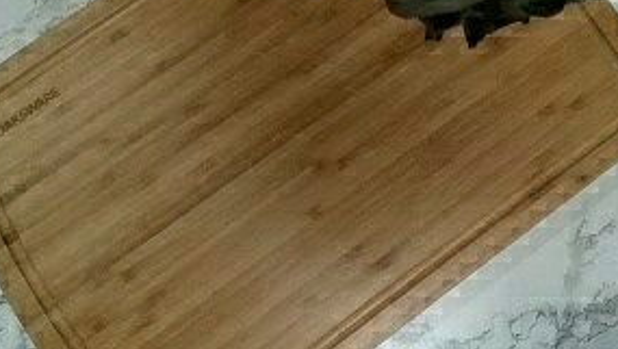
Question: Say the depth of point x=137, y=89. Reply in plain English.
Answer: It's about 44.6 cm away.

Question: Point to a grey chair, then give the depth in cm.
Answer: I can't find the grey chair in this picture.

